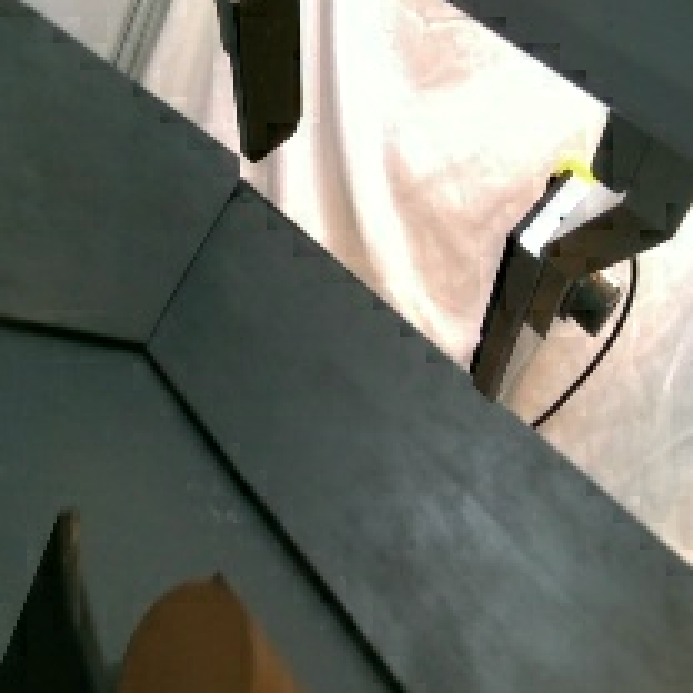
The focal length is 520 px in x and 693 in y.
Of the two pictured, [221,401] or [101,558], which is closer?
[101,558]

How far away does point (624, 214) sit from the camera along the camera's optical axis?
9.8 centimetres

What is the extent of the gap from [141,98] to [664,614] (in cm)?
56.6

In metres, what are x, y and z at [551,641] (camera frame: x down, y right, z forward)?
(0.150, 0.138, 0.354)

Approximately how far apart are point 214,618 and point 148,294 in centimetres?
39.5

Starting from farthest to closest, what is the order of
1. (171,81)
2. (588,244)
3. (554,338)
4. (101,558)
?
(171,81) > (554,338) > (101,558) > (588,244)

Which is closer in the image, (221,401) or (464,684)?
(464,684)

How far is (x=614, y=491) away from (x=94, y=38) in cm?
95.9

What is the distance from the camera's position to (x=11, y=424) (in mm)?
316

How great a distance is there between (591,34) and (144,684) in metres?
0.156

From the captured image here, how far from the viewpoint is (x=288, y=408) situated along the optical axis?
1.492ft

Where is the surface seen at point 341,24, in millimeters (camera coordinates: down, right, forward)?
(-338, -7, 725)

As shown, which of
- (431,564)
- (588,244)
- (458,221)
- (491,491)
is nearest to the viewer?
(588,244)

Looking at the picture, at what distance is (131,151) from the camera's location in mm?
503

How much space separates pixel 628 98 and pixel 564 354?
0.511 m

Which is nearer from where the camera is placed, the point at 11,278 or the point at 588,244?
the point at 588,244

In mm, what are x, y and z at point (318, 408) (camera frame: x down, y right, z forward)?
(40, -25, 455)

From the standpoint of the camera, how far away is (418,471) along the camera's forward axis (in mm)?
423

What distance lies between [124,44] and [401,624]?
2.913ft

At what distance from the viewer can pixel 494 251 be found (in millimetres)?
580

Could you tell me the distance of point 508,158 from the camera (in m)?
0.586

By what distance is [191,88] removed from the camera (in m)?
0.861

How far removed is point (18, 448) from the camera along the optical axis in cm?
30.4
